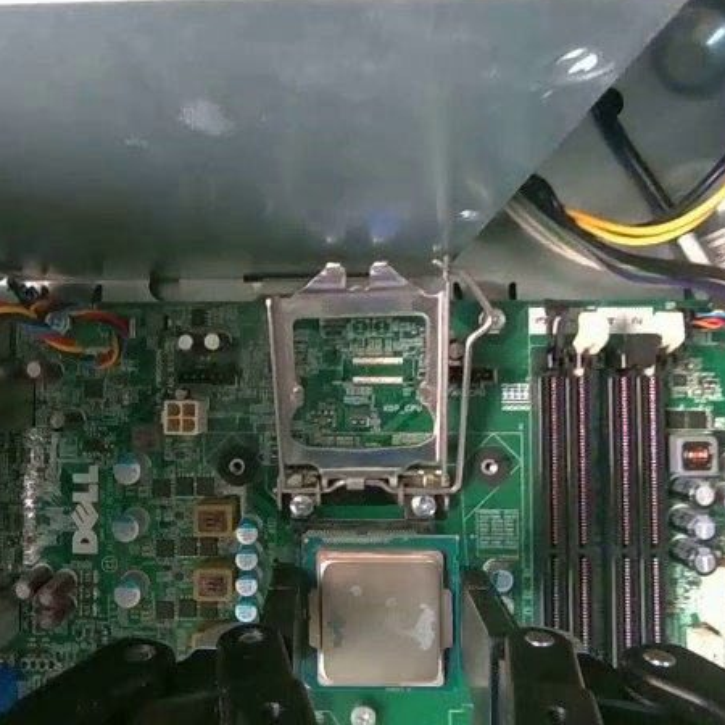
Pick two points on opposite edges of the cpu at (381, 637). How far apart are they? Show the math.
True size ≈ 3.5 cm
Opposite edges: (381, 548), (381, 687)
Apparent size = 687 − 548 = 139 px
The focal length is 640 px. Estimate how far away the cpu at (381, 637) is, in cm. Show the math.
Depth = focal length × true size ÷ apparent size = 640 × 3.5 ÷ 139 = 16.1 cm
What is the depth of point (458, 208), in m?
0.119
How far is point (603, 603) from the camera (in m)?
0.182
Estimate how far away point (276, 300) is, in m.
0.168
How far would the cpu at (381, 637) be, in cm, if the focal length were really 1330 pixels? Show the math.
Depth = focal length × true size ÷ apparent size = 1330 × 3.5 ÷ 139 = 33.5 cm
